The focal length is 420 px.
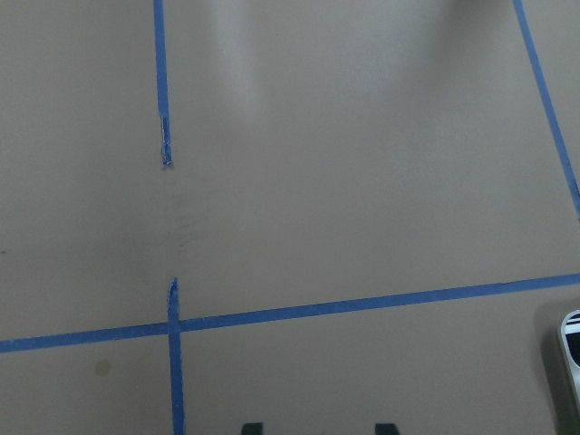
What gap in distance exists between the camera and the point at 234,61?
432 mm

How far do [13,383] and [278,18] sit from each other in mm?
423

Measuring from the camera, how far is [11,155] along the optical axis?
391 millimetres

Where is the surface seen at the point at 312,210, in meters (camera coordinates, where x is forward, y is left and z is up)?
(0.397, -0.021, 0.008)

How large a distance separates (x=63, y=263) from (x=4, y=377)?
10.2cm

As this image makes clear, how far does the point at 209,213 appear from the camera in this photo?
39.0 cm

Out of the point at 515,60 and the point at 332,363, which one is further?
the point at 515,60

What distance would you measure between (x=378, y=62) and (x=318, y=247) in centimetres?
21.0

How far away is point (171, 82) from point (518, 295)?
0.392 m

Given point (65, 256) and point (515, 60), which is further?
point (515, 60)

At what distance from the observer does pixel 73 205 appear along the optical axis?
384mm

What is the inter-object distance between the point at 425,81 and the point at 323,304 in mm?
256

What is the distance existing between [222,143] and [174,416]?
0.246 metres

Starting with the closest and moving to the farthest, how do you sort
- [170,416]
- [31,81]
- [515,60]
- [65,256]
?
1. [170,416]
2. [65,256]
3. [31,81]
4. [515,60]

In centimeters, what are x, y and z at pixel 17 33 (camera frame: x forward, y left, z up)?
(42.3, 27.6, 18.8)

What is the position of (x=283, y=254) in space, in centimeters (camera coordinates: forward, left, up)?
(38.5, 0.6, -3.2)

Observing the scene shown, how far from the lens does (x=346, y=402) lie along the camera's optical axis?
35.6 cm

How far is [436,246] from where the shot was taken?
1.299 ft

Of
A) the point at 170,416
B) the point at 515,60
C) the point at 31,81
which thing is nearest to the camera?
the point at 170,416

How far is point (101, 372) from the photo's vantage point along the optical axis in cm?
35.0

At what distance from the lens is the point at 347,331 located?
1.219ft

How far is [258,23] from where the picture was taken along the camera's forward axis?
445 mm

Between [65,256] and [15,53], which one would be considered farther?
[15,53]
